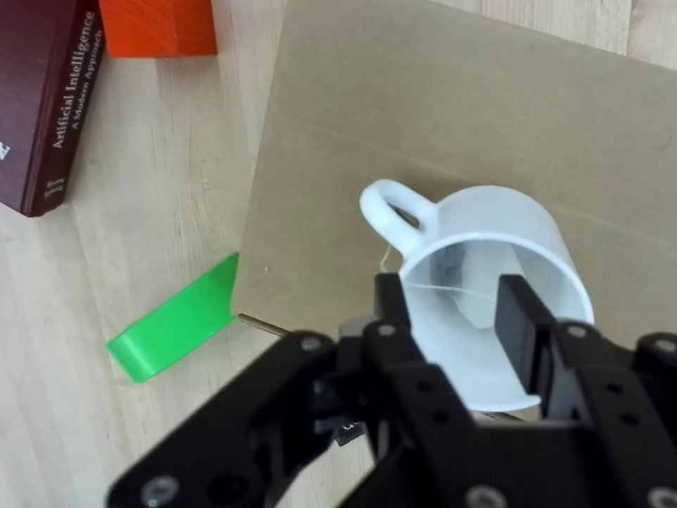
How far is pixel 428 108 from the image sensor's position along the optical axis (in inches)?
10.38

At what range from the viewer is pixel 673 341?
0.116 meters

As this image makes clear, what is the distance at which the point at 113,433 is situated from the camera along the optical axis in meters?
0.529

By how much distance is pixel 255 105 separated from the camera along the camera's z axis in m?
0.379

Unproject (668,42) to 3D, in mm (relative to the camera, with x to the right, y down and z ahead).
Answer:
(194, -125, 298)

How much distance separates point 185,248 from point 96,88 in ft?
0.459

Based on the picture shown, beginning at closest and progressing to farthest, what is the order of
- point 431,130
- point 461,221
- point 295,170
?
point 461,221, point 431,130, point 295,170

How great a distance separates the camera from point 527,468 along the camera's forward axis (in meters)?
0.084

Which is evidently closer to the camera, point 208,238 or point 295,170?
point 295,170

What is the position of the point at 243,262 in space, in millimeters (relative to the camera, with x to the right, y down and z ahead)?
(-59, 5, 325)

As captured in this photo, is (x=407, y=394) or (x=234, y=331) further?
(x=234, y=331)

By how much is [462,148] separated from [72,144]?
31.7cm

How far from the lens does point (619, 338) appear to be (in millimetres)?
279

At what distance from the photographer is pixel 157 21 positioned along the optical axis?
0.326 meters

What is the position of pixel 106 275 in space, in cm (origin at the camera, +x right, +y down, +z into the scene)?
(-20.6, 1.9, 46.7)

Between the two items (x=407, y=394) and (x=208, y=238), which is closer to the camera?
(x=407, y=394)

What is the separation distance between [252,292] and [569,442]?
0.259 meters

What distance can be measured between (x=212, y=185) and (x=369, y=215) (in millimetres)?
227

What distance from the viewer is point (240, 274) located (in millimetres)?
329

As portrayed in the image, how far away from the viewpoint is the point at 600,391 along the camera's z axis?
0.094 metres

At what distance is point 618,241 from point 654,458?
0.213 metres

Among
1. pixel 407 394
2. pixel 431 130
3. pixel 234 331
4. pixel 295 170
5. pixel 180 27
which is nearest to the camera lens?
pixel 407 394

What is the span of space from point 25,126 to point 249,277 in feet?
0.709
